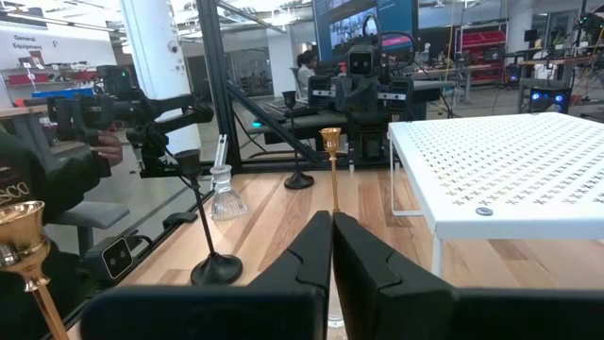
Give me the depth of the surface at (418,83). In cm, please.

115.9 centimetres

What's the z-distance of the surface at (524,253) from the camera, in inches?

15.2 inches

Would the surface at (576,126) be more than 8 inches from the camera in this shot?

yes

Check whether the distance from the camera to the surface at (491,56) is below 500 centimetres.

yes

